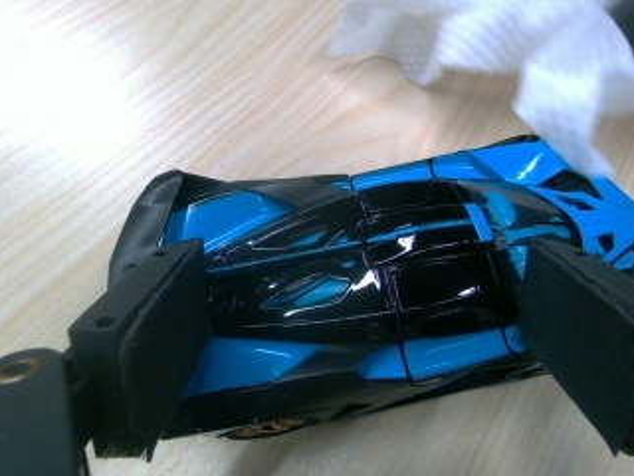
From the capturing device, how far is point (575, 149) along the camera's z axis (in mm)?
127

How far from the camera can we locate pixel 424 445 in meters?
0.11

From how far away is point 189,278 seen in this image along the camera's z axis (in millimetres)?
80

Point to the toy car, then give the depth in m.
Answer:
(379, 298), 0.098 m

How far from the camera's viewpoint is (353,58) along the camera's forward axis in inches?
7.59

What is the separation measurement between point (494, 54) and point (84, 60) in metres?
0.18

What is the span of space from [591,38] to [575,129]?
3.4 cm

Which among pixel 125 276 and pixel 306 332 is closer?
pixel 125 276

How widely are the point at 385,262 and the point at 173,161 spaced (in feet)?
0.33

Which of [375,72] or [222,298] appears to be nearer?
[222,298]

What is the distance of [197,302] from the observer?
0.08m

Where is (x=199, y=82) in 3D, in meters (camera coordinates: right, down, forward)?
(-0.051, -0.068, 0.186)

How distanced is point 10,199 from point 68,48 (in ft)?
0.29

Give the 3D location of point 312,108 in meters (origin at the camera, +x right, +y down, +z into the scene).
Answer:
(-0.002, -0.053, 0.176)

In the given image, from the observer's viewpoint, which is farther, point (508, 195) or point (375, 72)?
point (375, 72)

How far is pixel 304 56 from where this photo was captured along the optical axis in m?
0.19

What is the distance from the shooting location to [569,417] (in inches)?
4.37

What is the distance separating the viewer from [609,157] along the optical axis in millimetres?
159
